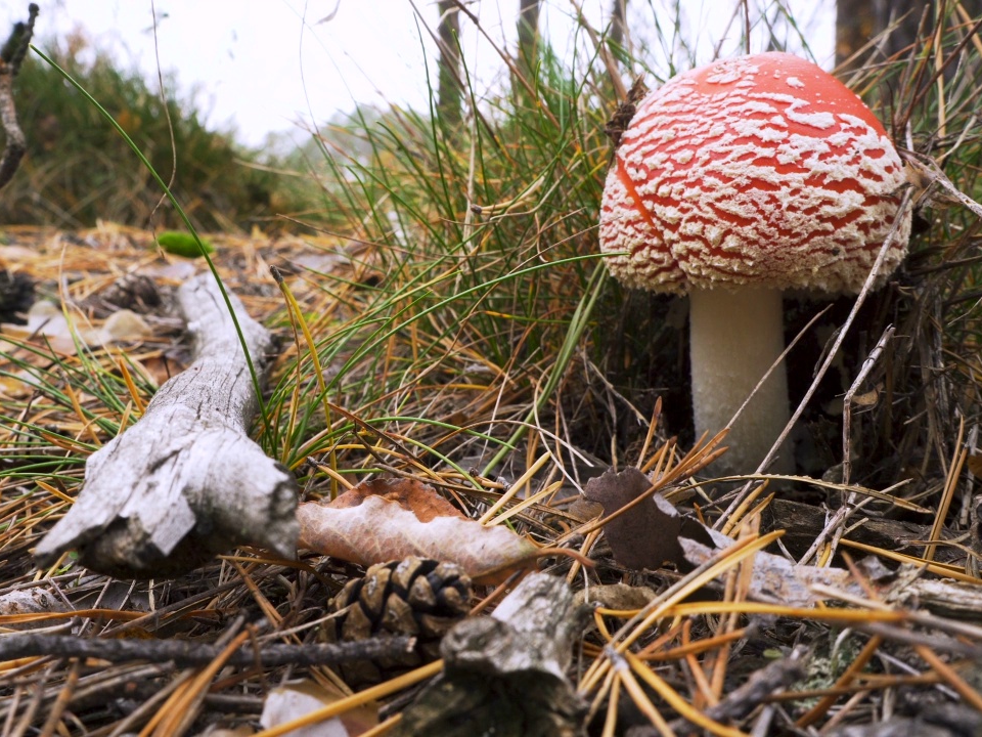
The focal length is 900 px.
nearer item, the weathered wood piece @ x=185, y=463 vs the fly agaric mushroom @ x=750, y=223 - the weathered wood piece
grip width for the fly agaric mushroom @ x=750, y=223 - 7.6 cm
